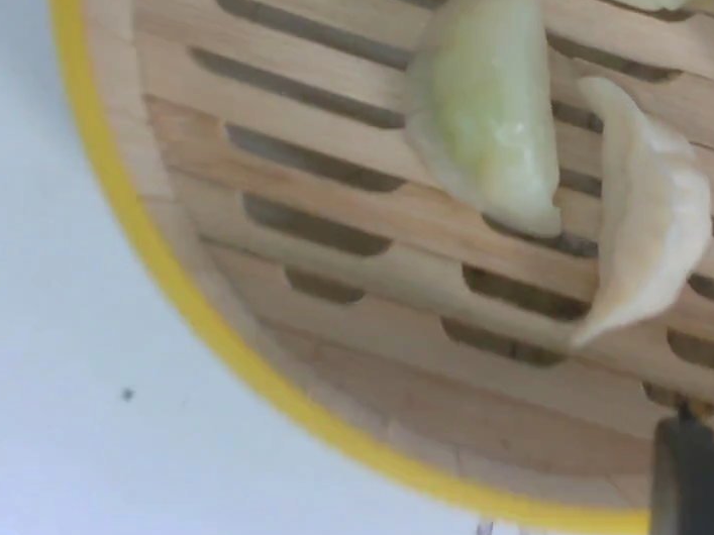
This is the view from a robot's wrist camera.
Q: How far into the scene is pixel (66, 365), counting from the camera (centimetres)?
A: Roughly 26 centimetres
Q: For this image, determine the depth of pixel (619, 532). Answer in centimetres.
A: Roughly 19 centimetres
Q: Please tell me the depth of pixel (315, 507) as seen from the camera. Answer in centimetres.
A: Roughly 25 centimetres
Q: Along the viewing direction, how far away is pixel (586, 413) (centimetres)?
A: Roughly 21 centimetres
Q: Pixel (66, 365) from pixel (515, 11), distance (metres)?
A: Roughly 0.15 metres
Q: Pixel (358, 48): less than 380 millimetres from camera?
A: Yes
